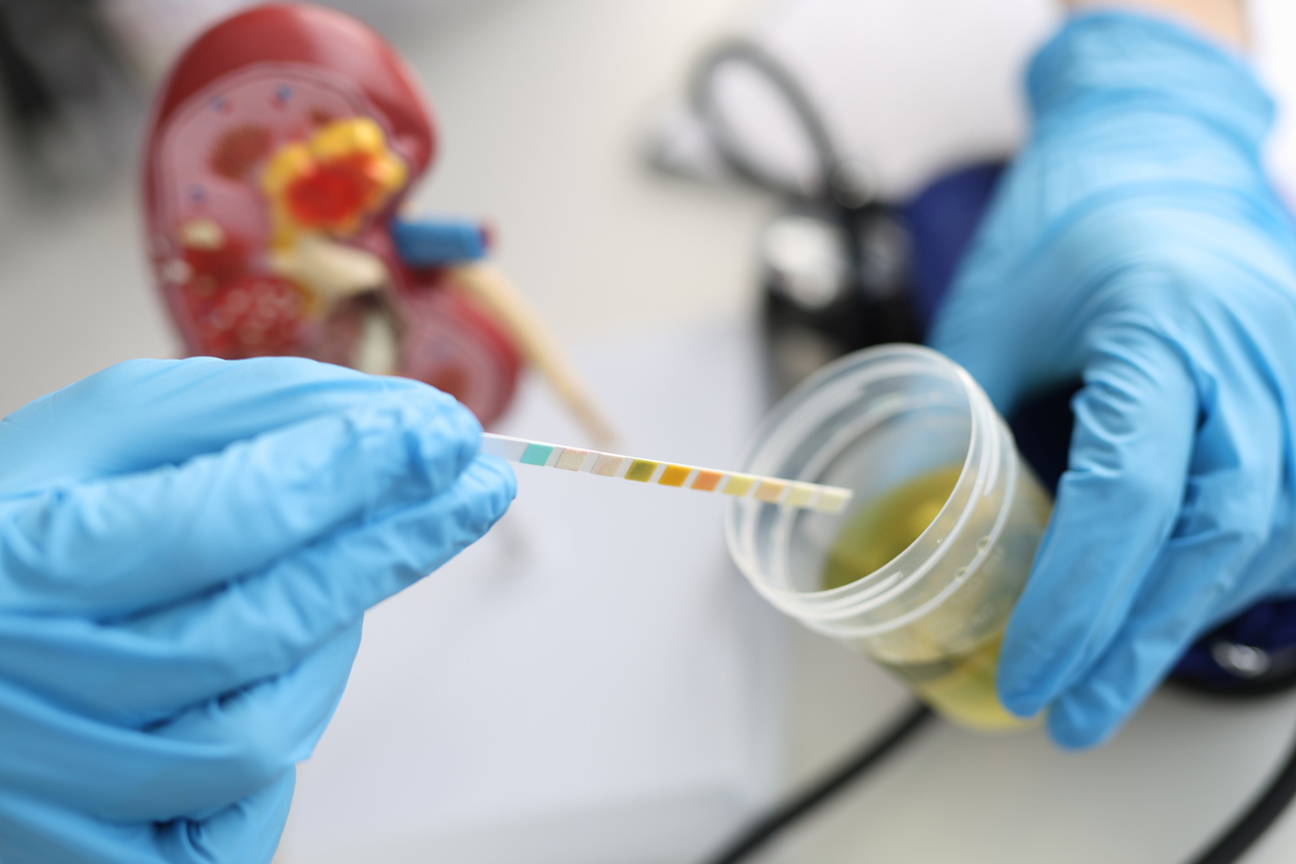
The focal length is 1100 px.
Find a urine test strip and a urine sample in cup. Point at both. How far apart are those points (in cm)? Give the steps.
Urine test strip: at (667, 474), depth ≈ 20.0 cm
Urine sample in cup: at (900, 523), depth ≈ 25.2 cm
Offset across the image ≈ 5.6 cm
Depth offset = 25.2 − 20.0 = 5.2 cm
Straight-line distance = √(offset across the image² + depth offset²) = √(5.6² + 5.2²) = 7.6 cm
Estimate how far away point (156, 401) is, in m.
0.20
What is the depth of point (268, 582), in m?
0.19
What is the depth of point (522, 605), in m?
0.32
